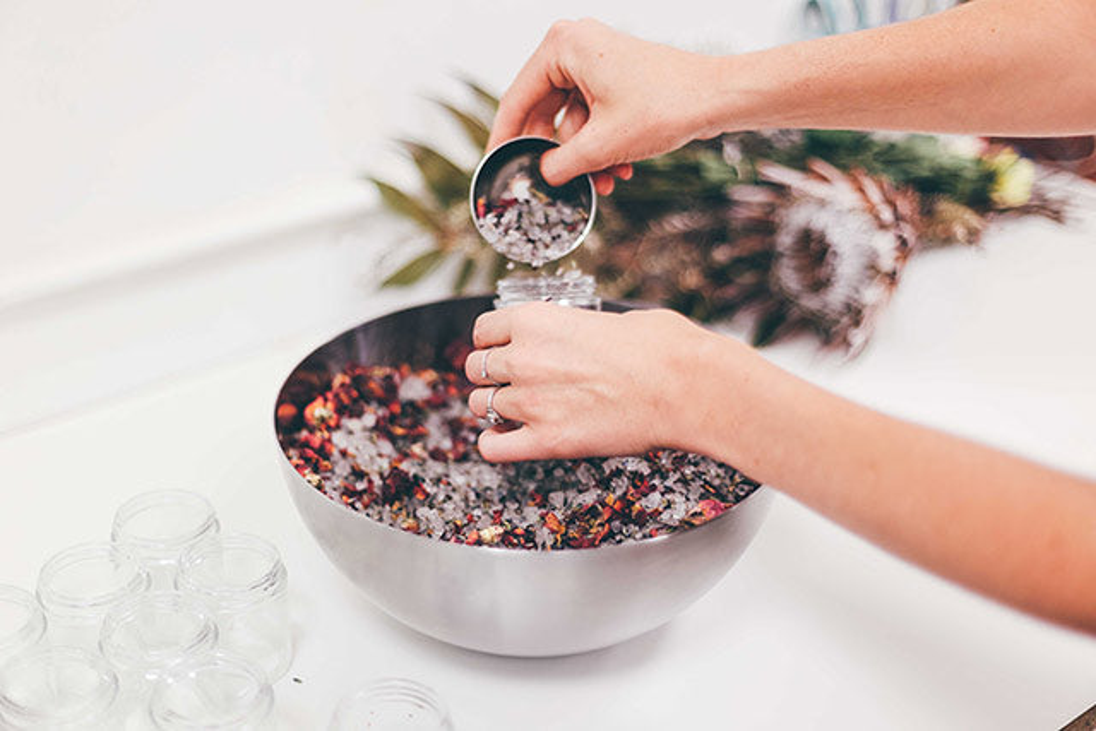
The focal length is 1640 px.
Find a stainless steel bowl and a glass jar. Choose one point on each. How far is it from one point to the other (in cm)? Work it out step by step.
Stainless steel bowl: at (500, 574), depth: about 71.0 cm
Glass jar: at (244, 596), depth: about 76.7 cm
Gap in the image plane: about 12.3 cm
Depth gap = 76.7 - 71.0 = 5.7 cm
Straight-line distance = sqrt(gap in the image plane^2 + depth gap^2) = sqrt(12.3^2 + 5.7^2) = 13.6 cm
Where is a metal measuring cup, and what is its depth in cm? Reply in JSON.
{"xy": [530, 204], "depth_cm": 87.2}
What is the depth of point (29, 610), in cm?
75.5
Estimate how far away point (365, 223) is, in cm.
110.8
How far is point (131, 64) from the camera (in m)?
0.947
